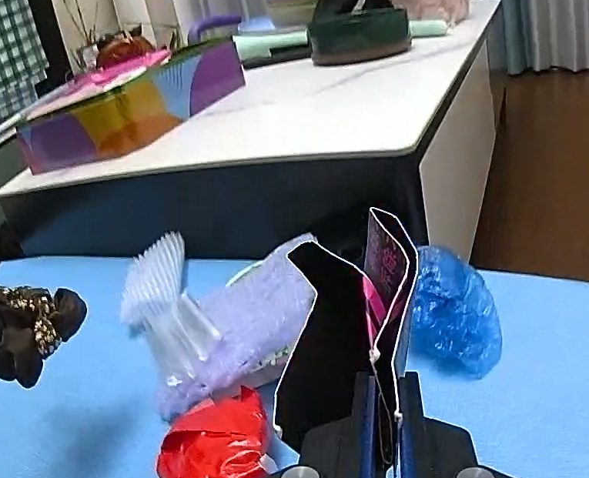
camera depth of the surface at (152, 148)	47 centimeters.
camera depth of the surface at (157, 391)	30 centimeters.
camera depth of the surface at (323, 33)	60 centimeters.
camera depth of the surface at (284, 276)	30 centimeters.
